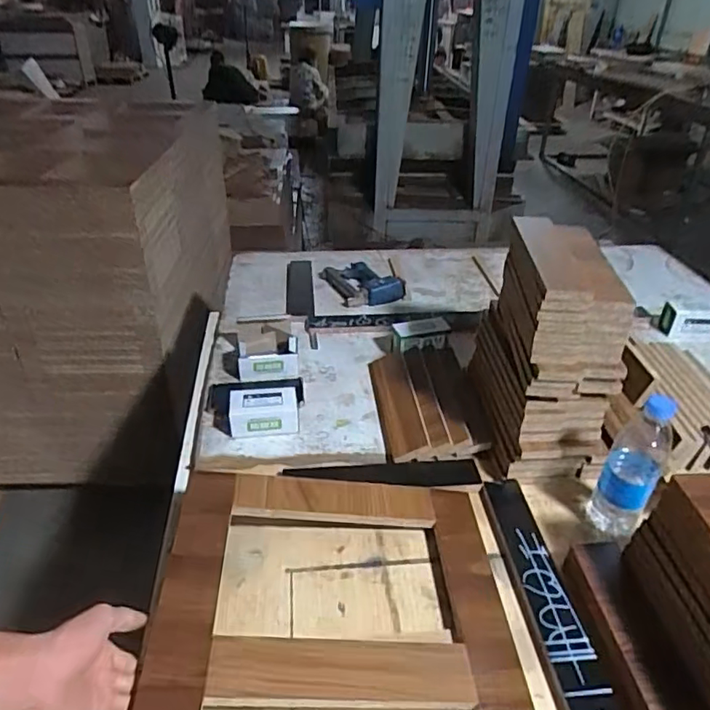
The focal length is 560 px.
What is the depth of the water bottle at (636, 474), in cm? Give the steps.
Endpoints: (668, 395), (602, 532)
Actual span ≈ 20.1 cm
Span in the image = sqrt((668 - 602)^2 + (532 - 395)^2) = 152 px
Depth = focal length * actual span / span in the image = 560 * 20.1 / 152 = 74.1 cm
